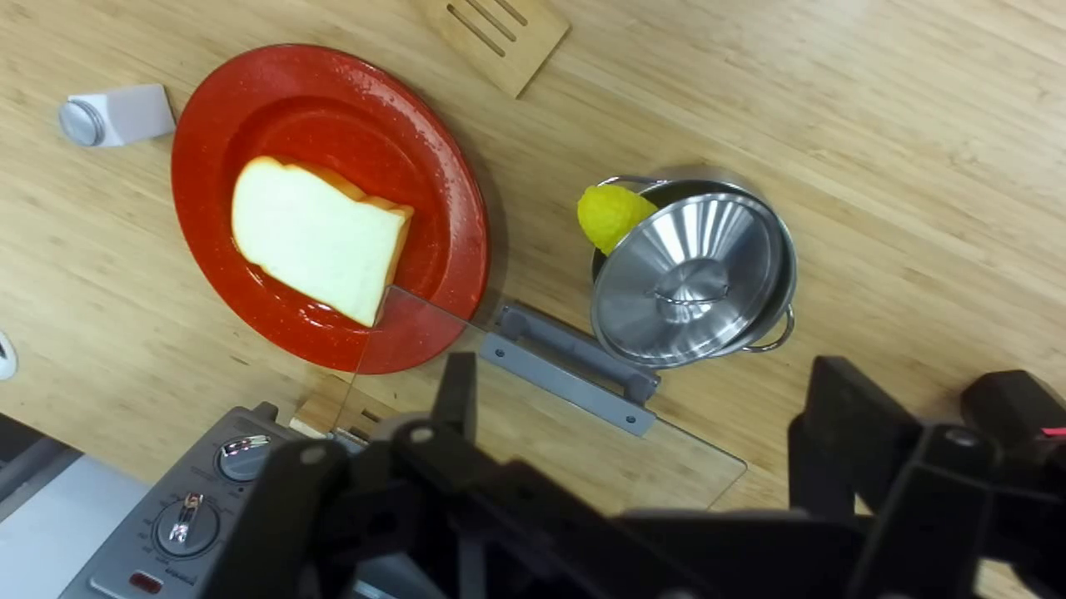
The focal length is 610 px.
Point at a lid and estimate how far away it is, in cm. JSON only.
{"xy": [686, 281], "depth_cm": 35.4}
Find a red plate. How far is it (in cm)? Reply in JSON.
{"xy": [294, 102], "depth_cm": 44.0}
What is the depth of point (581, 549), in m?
0.079
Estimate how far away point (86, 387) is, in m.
0.650
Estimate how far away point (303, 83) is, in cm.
42.6
